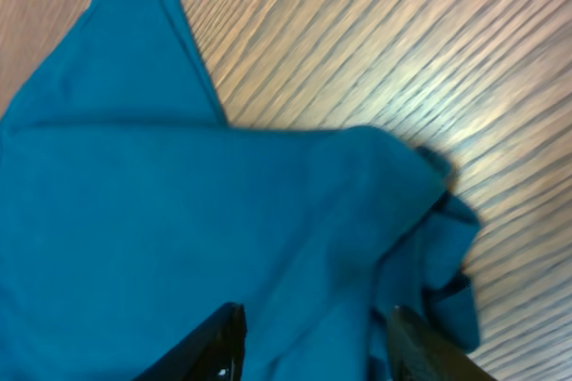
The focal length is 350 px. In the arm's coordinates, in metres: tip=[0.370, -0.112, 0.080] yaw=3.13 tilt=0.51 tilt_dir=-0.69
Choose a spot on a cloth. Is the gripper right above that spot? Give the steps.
Cloth: pixel (157, 214)
Going straight down, the gripper lands at: (381, 250)
Offset right in the picture ~ -0.158 m
Offset up in the picture ~ 0.003 m
Picture right, in the arm's axes = (cos(yaw), sin(yaw)) = (cos(3.13), sin(3.13)) = (-1.000, 0.012)
Picture up, in the arm's axes = (-sin(yaw), cos(yaw)) = (-0.012, -1.000)
Move = offset right * picture right + offset up * picture up = -0.158 * (-1.000, 0.012) + 0.003 * (-0.012, -1.000) = (0.158, -0.005) m
New position = tip + move = (0.370, -0.112) + (0.158, -0.005) = (0.528, -0.117) m
Distance to move = sqrt(0.158**2 + (-0.005)**2) = 0.158 m
Lined up (within 0.02 m)? 0.158 >= 0.02, so no
